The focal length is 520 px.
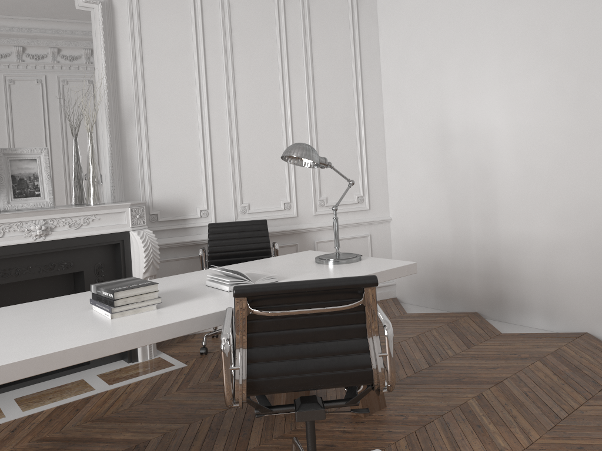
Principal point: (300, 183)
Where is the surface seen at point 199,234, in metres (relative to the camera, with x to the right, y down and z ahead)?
(-0.86, 0.43, 4.36)

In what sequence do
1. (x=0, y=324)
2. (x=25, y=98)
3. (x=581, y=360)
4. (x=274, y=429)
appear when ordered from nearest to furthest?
(x=0, y=324) → (x=274, y=429) → (x=581, y=360) → (x=25, y=98)

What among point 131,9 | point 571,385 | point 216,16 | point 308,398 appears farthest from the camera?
point 216,16

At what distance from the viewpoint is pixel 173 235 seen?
4.27m

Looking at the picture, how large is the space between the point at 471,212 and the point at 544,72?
4.13 ft

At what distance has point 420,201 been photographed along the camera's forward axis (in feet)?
15.8

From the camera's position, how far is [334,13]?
4896mm

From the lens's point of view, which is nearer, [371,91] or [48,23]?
[48,23]

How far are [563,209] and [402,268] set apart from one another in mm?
1770

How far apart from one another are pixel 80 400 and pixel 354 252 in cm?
267

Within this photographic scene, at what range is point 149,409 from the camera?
115 inches

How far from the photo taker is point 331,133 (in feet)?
16.0

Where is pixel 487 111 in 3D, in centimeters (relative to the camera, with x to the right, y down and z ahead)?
(152, -59, 425)

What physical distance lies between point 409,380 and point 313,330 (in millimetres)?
1604

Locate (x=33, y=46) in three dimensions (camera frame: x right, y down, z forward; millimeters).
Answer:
(-1901, -971, 3689)

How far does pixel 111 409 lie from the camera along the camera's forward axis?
2.95 meters

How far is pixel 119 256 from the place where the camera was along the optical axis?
12.1 feet

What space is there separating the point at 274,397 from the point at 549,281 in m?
2.31

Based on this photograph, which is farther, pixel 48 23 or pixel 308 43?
pixel 308 43

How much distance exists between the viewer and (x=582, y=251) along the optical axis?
12.3ft

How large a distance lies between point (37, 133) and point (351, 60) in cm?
280

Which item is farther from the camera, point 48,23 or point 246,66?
point 246,66

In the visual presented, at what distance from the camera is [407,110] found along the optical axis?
4875mm
